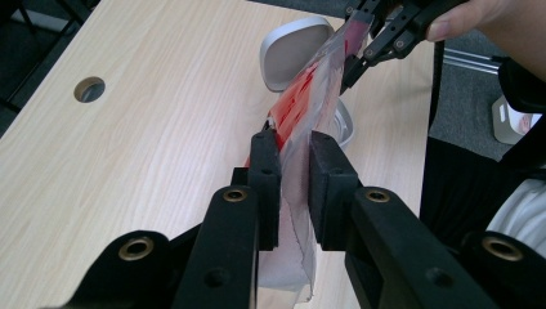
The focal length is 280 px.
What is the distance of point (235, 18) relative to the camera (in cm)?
48.8

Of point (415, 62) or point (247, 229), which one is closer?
point (247, 229)

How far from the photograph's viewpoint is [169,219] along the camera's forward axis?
359 millimetres

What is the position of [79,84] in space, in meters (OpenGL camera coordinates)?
(-0.311, 0.113, -0.445)

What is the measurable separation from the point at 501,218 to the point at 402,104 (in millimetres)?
221

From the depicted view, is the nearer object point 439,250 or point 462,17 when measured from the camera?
point 439,250

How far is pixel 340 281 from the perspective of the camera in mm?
327

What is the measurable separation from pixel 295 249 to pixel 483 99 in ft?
4.43

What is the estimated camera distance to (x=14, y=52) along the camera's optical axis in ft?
4.15

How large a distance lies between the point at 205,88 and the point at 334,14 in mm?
1101

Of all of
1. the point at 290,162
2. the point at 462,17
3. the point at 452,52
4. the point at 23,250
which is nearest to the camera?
the point at 290,162

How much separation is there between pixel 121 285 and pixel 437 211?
1.577ft

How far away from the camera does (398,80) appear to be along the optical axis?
0.43 m

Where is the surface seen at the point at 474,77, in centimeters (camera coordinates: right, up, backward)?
(85.0, 32.3, -116.8)

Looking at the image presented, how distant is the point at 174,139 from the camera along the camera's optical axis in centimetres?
40.2

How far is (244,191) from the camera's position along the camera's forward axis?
8.0 centimetres

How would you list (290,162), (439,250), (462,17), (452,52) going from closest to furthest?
(439,250) < (290,162) < (462,17) < (452,52)

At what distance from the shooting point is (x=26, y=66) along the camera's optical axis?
1.23 meters

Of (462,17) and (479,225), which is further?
(479,225)

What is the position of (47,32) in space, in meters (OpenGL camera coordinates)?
(-1.058, 0.571, -1.300)

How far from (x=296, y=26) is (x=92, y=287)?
239mm

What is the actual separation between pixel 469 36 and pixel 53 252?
1612 mm

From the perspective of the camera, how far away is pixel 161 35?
0.48m
